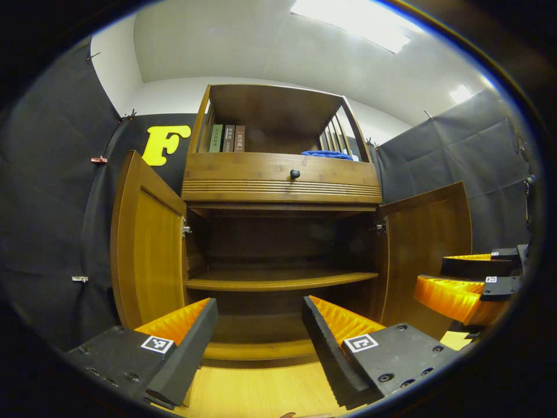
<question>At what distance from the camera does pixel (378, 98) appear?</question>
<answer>approximately 192.3 centimeters</answer>
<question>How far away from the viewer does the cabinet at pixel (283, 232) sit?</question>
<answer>approximately 77.9 centimeters</answer>
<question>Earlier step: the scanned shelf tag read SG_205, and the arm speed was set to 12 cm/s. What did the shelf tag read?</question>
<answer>It read SG_205.</answer>
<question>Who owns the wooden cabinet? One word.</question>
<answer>Unknown</answer>
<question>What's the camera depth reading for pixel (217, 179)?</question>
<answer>approximately 44.2 centimeters</answer>
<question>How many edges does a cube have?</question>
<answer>Twelve edges</answer>
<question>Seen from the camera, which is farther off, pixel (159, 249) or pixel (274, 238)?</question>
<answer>pixel (274, 238)</answer>
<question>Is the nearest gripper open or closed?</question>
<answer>The gripper is open.</answer>
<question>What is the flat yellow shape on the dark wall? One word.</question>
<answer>Letter</answer>
